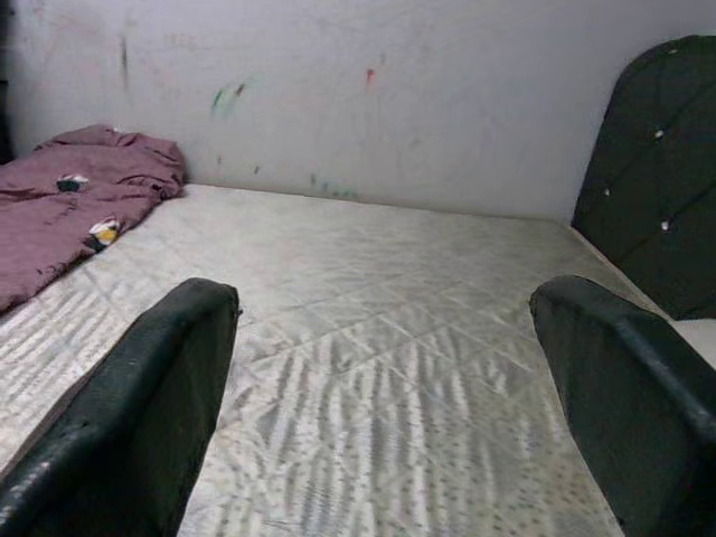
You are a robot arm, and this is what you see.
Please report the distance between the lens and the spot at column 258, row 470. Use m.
~0.542 m
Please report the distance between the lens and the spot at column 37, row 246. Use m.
~0.942 m
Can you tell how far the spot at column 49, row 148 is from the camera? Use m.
~1.339 m
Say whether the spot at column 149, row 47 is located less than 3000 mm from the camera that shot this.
Yes
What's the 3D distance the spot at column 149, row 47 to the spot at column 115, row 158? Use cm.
~33.9 cm
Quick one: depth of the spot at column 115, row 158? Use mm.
~1306 mm
